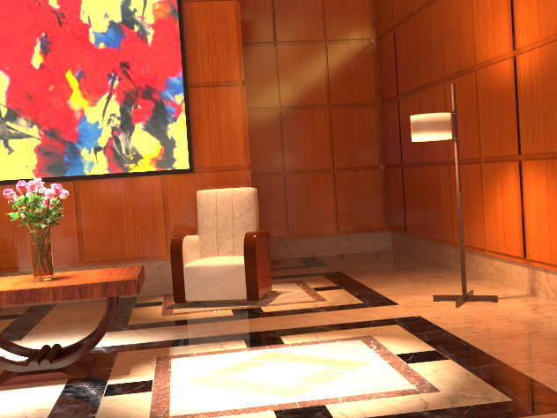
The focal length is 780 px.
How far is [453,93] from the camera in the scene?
5.83 meters

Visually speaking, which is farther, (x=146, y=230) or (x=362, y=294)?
(x=146, y=230)

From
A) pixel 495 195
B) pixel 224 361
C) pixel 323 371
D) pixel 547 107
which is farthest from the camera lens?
pixel 495 195

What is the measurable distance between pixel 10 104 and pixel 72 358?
3.44 m

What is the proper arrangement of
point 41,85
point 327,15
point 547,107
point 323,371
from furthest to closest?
point 327,15 → point 41,85 → point 547,107 → point 323,371

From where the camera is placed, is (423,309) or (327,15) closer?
(423,309)

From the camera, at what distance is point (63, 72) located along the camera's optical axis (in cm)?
716

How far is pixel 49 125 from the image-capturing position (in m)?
7.17

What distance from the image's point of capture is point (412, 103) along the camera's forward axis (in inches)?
337

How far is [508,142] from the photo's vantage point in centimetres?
612

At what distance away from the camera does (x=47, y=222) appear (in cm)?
458

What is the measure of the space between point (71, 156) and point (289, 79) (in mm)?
3398

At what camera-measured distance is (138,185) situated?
735 centimetres

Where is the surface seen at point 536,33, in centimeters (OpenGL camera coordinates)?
(185, 125, -553)

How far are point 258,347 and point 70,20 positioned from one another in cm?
388

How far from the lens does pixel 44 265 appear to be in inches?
181

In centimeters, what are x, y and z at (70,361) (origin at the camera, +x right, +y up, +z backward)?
(-117, -85, -444)

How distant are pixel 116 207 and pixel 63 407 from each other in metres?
3.66

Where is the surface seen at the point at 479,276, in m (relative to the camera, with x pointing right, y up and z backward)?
(1.84, -0.62, -7.07)

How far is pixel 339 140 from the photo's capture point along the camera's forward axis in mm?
9791

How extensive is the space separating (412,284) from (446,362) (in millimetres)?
2849

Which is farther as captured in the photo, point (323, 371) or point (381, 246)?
point (381, 246)

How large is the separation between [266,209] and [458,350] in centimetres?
550
